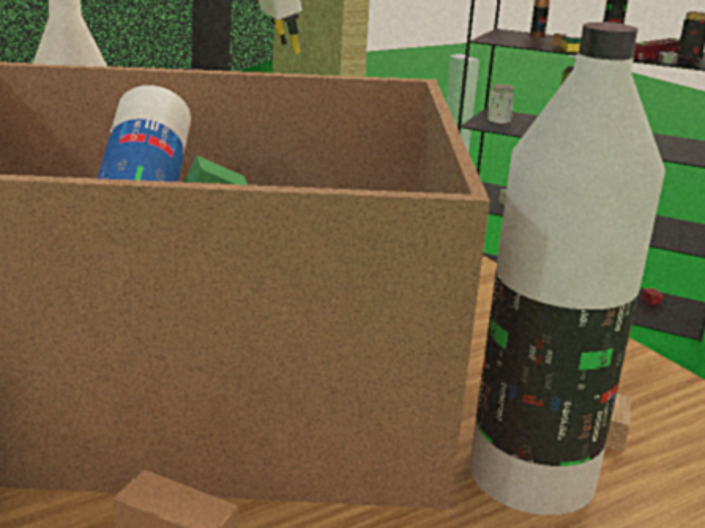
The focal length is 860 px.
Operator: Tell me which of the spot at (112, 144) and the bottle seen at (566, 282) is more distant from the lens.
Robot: spot at (112, 144)
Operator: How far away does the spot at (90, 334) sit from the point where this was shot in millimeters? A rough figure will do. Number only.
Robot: 521
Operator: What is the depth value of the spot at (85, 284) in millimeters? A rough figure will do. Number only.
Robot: 507
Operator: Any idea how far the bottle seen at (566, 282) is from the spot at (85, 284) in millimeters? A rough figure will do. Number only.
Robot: 284
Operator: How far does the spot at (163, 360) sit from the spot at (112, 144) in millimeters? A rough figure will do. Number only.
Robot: 204
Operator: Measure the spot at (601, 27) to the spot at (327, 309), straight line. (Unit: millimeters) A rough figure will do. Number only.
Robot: 223
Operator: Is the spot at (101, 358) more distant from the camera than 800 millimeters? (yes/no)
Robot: No
